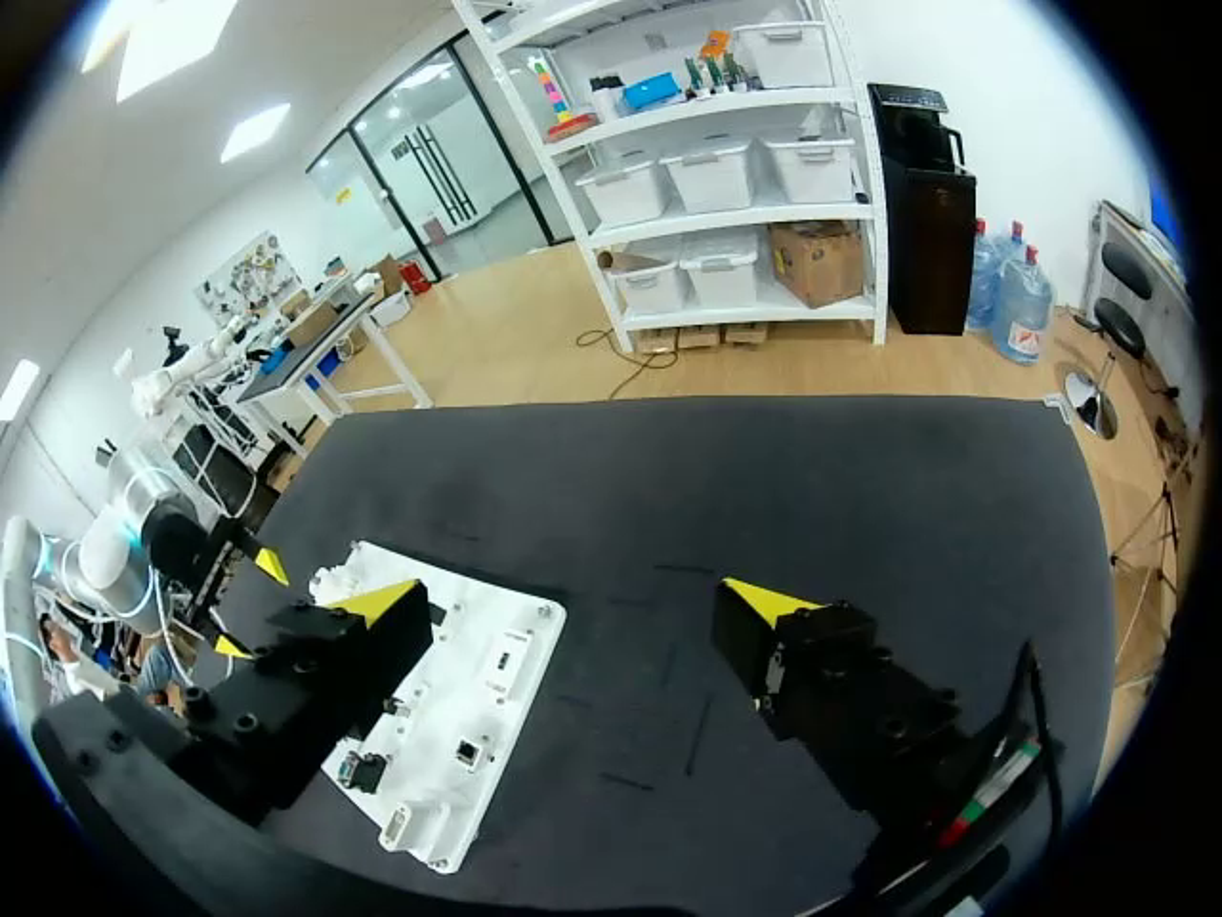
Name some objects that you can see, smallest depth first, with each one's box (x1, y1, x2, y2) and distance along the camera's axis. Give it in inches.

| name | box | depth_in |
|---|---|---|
| white plastic panel | [311, 543, 565, 873] | 9.4 |
| white plastic bin | [764, 136, 853, 203] | 33.6 |
| white plastic bin | [661, 134, 752, 214] | 40.1 |
| white metal shelf | [590, 185, 874, 246] | 40.7 |
| cardboard box | [769, 222, 865, 308] | 44.0 |
| white plastic bin | [575, 151, 668, 225] | 46.9 |
| white plastic bin | [680, 227, 760, 308] | 51.1 |
| white metal shelf | [622, 277, 874, 331] | 52.8 |
| cardboard box | [724, 323, 769, 346] | 57.5 |
| white plastic bin | [605, 237, 689, 315] | 58.3 |
| cardboard box | [288, 304, 338, 348] | 60.8 |
| cardboard box | [678, 325, 722, 350] | 61.0 |
| cardboard box | [634, 329, 678, 353] | 66.7 |
| cardboard box | [279, 290, 311, 321] | 102.2 |
| cardboard box | [369, 256, 405, 296] | 131.6 |

